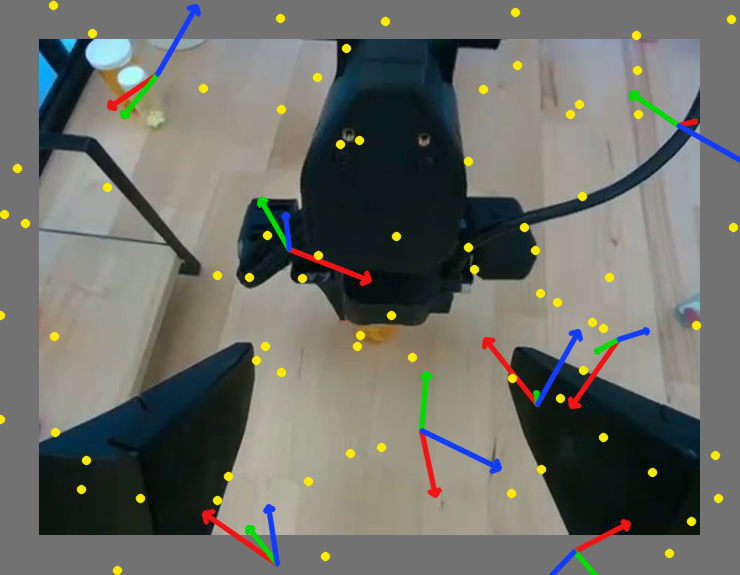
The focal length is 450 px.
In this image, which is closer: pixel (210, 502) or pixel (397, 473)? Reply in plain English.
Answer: Pixel (210, 502) is nearer.
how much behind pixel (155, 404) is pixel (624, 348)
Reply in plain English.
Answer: 32.2 cm, approximately.
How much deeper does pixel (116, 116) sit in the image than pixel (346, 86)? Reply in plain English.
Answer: Depth difference is 34.1 cm.
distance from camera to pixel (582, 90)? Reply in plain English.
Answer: Close to 51.2 cm.
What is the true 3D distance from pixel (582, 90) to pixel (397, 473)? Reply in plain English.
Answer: About 45.5 cm, straight-line.
